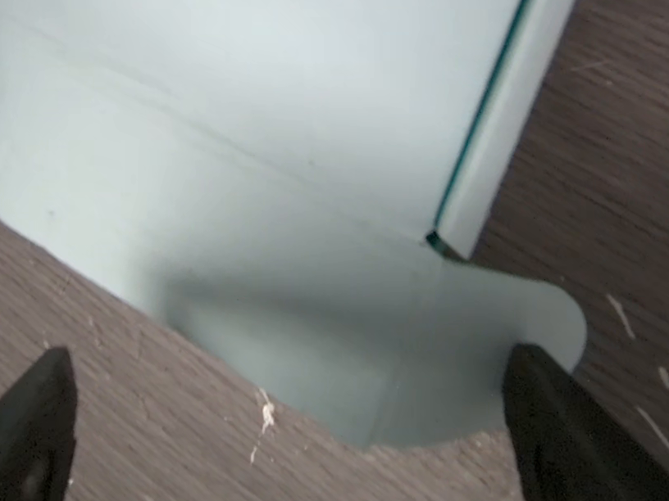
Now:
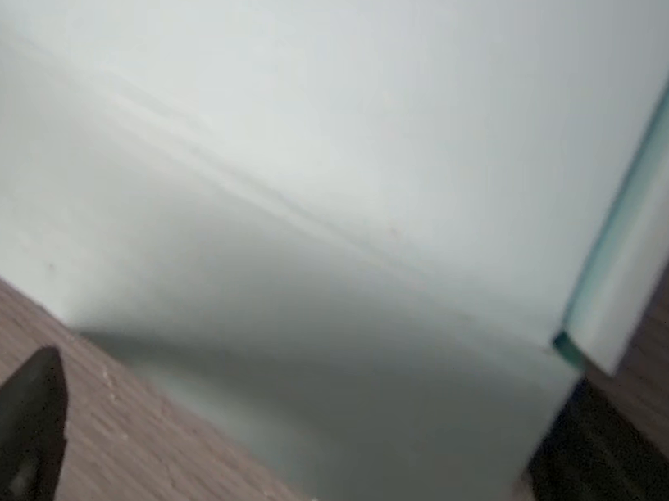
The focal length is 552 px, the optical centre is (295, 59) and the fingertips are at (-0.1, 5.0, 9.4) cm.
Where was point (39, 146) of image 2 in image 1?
[38, 115]
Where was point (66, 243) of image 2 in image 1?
[64, 192]
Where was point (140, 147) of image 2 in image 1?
[116, 112]
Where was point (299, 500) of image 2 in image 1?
[253, 422]
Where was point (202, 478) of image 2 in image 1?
[173, 408]
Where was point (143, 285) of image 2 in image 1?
[126, 222]
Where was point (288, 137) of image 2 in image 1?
[226, 100]
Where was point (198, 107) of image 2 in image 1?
[160, 80]
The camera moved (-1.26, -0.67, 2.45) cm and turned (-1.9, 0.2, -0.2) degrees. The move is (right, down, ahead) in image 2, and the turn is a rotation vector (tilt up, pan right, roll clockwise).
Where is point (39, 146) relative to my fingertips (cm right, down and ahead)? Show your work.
Same point in image 1: (38, 115)
Lens distortion: small
Without the rotation = (38, 115) rotated by (1.9, -0.2, 0.2) degrees = (36, 96)
Shift in y = 96 - 146 = -50 px
Pixels from centre = 96 - 59 = 37 px
Depth = (focal length * move down - pixels from centre * move ahead) / shift = (552 * (-0.67) - 37 * 2.45) / (-50) = (-369.84 - 90.65) / (-50) = -460.49 / (-50) = 9.2 cm
Right of the camera = (x - centre x) * depth / focal length = (39 - 295) * 9.2 / 552 = -4.3 cm
Down from the camera = (y - centre y) * depth / focal length = (146 - 59) * 9.2 / 552 = 1.4 cm
Offset = (right, down, depth) - fingertips = (-4.3, 1.4, 9.2) - (-0.1, 5.0, 9.4) = (-4.2, -3.6, -0.2) cm
Between the fingers? no
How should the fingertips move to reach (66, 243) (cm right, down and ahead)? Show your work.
Same point in image 1: (64, 192)
Lens distortion: small
Without the rotation = (64, 192) rotated by (1.9, -0.2, 0.2) degrees = (63, 172)
Shift in y = 172 - 243 = -71 px
Pixels from centre = 172 - 59 = 113 px
Depth = (focal length * move down - pixels from centre * move ahead) / shift = (552 * (-0.67) - 113 * 2.45) / (-71) = (-369.84 - 276.85) / (-71) = -646.69 / (-71) = 9.1 cm
Right of the camera ~ -3.8 cm
Down from the camera ~ 2.8 cm
Offset = (right, down, depth) - fingertips = (-3.8, 2.8, 9.1) - (-0.1, 5.0, 9.4) = (-3.7, -2.2, -0.3) cm
Between the fingers? no
